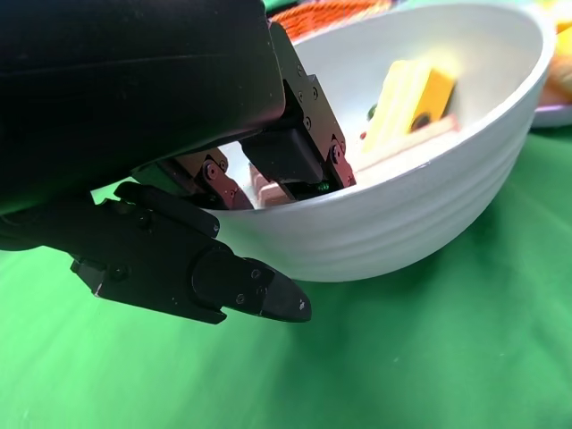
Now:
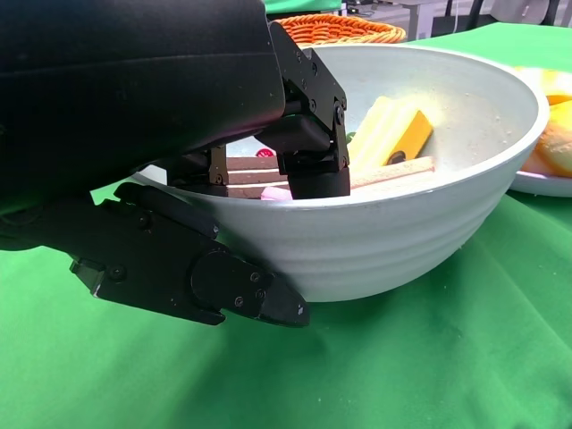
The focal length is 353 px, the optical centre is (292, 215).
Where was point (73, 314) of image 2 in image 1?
[153, 335]
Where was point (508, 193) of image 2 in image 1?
[531, 132]
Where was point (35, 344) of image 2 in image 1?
[129, 367]
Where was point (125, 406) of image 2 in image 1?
[222, 401]
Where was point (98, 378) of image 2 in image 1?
[192, 384]
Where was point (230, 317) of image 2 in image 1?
hidden
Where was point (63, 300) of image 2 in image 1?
[141, 326]
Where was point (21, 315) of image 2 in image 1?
[110, 346]
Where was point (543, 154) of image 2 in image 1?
[557, 85]
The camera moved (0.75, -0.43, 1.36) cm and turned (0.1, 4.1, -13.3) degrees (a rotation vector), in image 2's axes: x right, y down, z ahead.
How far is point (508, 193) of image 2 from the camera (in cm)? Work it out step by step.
In image 1: (531, 132)
Lens distortion: small
With the camera's turn undone = (531, 132) rotated by (-0.1, -4.1, 13.3) degrees = (508, 188)
Disparity in y = 188 − 193 = -5 px, too small to triangulate
Estimated depth ≈ 24.8 cm
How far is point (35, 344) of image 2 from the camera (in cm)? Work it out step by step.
In image 1: (129, 367)
Lens distortion: small
With the camera's turn undone = (129, 367) rotated by (-0.1, -4.1, 13.3) degrees = (65, 328)
Disparity in x = 65 − 35 = 30 px
Pixels from centre = 65 − 292 = -227 px
Depth = (focal length × move right − pixels from centre × move ahead) ÷ disparity = (353 × 0.75 − (-227) × 1.36) ÷ 30 = (264.75 − (-308.72)) ÷ 30 = 573.47 ÷ 30 = 19.1 cm
